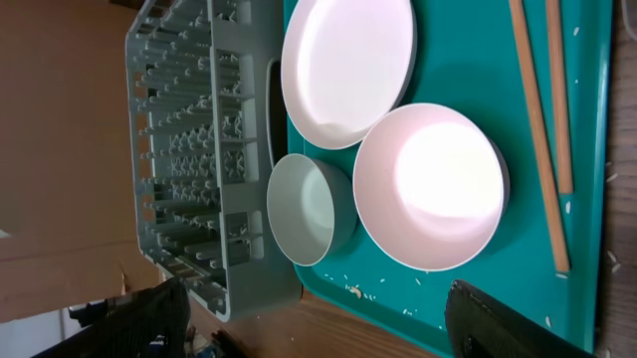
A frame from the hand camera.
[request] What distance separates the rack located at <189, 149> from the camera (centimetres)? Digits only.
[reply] 63
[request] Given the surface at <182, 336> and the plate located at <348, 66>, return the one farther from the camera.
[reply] plate located at <348, 66>
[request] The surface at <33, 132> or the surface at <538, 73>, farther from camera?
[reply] surface at <33, 132>
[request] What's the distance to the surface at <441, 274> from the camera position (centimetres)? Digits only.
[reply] 27
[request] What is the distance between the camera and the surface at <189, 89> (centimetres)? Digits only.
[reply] 55
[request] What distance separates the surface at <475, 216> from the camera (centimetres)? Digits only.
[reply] 24
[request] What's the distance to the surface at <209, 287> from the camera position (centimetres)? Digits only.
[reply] 47
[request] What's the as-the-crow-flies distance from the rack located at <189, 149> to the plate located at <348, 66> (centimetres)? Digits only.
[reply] 41
